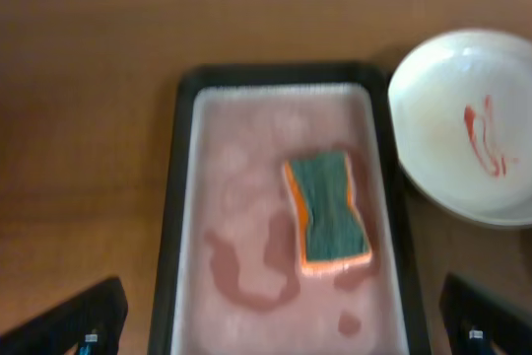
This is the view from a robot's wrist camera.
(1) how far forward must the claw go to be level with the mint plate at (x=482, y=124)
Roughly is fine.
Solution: about 23 cm
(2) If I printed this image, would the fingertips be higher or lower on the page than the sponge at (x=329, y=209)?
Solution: lower
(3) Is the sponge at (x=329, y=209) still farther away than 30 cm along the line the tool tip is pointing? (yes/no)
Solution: no
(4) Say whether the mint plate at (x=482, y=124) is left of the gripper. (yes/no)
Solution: no
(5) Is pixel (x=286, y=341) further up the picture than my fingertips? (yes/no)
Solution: no
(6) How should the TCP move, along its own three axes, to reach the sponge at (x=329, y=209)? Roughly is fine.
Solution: right by 4 cm / down by 7 cm / forward by 16 cm
